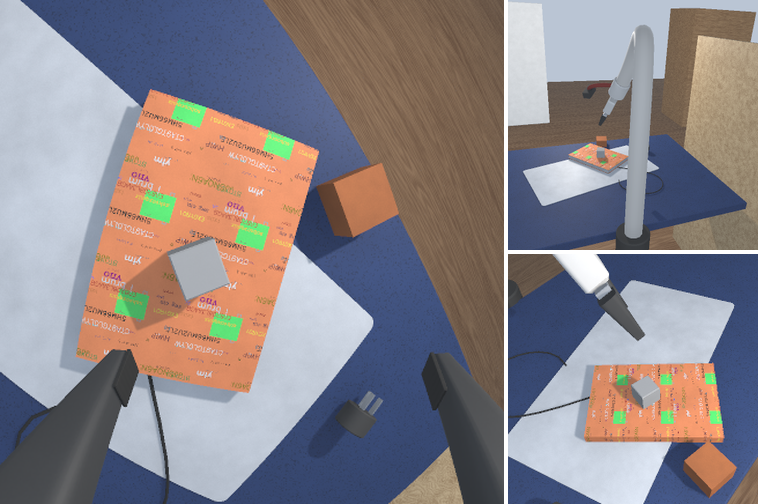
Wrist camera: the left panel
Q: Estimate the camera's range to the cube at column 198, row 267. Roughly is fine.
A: Looks like 23 cm.
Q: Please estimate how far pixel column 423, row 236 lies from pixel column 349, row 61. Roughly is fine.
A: ~65 cm
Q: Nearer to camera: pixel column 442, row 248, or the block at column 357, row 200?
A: The block at column 357, row 200 is nearer the lens.
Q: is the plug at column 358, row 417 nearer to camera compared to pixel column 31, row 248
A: no
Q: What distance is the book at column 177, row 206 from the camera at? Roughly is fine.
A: 25 cm from the camera.
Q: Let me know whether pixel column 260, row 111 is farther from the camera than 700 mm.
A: no
